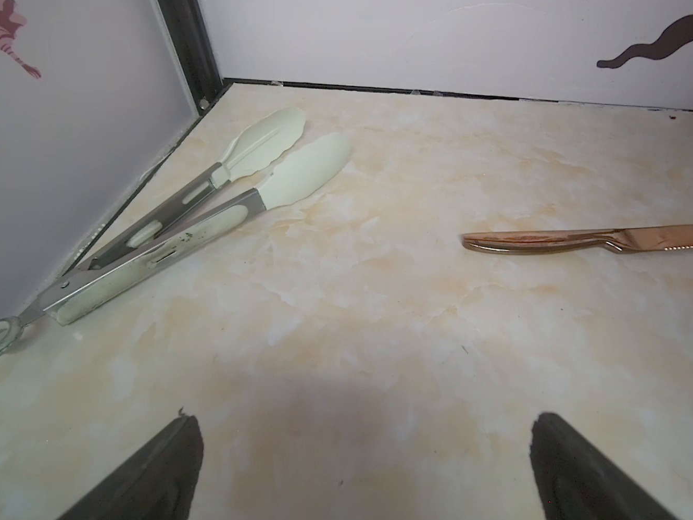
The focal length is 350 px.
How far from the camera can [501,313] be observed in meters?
0.208

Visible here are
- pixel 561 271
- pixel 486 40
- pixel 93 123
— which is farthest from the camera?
pixel 486 40

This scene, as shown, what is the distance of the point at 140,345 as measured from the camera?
208 millimetres

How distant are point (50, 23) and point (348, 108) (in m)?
0.251

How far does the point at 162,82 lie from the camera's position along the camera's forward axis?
0.391m

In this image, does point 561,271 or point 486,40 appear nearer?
point 561,271

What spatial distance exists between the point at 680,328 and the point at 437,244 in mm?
145

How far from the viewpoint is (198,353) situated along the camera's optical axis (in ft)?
0.669

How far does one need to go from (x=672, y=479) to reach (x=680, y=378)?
0.051 m

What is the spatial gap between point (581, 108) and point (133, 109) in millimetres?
465

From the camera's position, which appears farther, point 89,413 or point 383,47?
point 383,47

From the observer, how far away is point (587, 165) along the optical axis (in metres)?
0.289

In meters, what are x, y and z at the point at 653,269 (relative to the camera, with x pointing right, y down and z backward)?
(0.202, 0.005, -0.221)

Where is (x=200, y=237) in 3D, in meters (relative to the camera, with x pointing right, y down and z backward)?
(-0.098, -0.015, -0.241)

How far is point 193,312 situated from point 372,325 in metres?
0.110

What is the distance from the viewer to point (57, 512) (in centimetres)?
16.3

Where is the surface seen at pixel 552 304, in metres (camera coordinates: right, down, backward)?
(0.126, 0.025, -0.210)

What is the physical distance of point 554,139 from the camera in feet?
1.031

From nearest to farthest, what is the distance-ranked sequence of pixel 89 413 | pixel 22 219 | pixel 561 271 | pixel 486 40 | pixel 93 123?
pixel 89 413 < pixel 561 271 < pixel 22 219 < pixel 93 123 < pixel 486 40

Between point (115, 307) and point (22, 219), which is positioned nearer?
point (115, 307)

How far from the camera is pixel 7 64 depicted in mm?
251

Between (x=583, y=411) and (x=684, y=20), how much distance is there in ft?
1.287

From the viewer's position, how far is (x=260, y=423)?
0.179m
